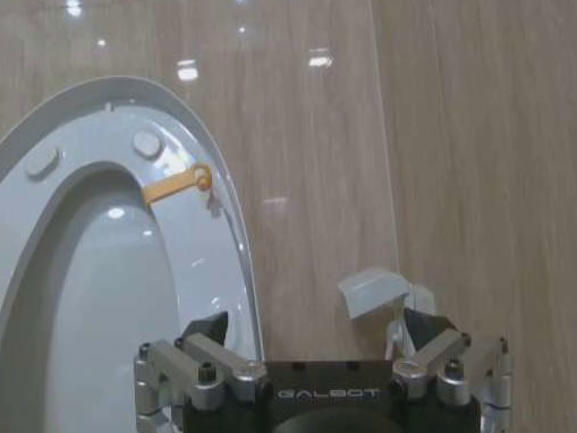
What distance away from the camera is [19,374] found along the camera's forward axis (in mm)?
433

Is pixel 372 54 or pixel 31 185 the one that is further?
pixel 372 54

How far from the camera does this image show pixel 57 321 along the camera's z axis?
469mm

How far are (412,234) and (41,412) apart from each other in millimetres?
627

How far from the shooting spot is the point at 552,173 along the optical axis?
354mm

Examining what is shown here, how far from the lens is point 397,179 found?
755mm

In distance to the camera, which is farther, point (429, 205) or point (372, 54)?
point (372, 54)

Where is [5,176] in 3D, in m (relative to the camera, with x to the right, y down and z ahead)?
(-0.367, -0.039, 0.488)

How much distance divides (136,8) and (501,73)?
0.69m

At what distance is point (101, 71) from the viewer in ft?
2.46

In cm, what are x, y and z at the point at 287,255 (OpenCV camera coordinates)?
(-0.2, 5.7, 73.1)

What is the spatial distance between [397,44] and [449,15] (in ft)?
0.67

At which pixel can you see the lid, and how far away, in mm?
[18, 176], 475 mm

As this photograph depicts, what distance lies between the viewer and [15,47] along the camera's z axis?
0.74 metres

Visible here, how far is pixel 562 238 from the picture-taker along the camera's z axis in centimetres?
34.9

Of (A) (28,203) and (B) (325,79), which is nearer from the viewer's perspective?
(A) (28,203)

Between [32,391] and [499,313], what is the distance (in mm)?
578

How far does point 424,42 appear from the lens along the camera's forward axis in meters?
0.61
